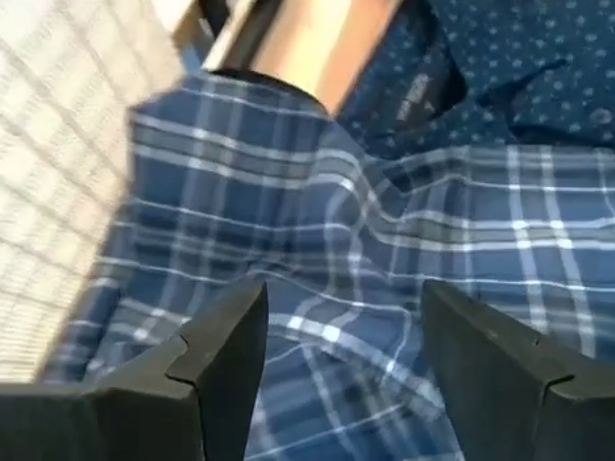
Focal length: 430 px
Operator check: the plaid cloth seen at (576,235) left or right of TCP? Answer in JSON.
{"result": "right"}
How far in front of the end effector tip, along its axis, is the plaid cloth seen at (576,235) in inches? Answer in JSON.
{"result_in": 4.5}
